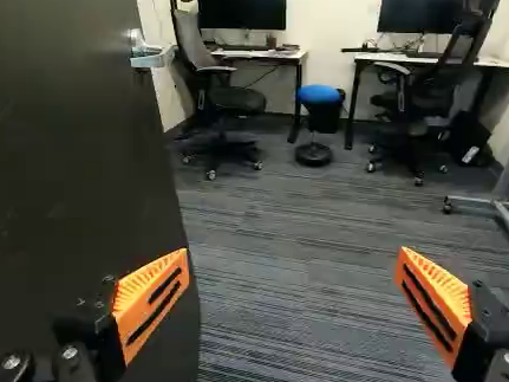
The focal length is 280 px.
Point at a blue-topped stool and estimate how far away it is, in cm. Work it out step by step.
Location: (322, 102)
Edge pixels: (307, 164), (323, 85)
Size in pixels = √((323 - 307)² + (164 - 85)²) = 81 px
Real size ≈ 60.6 cm
Distance = focal length · real size / size in pixels = 280 · 60.6 / 81 = 209.5 cm
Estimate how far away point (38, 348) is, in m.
0.274
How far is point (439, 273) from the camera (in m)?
0.147
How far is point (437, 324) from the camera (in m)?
0.136
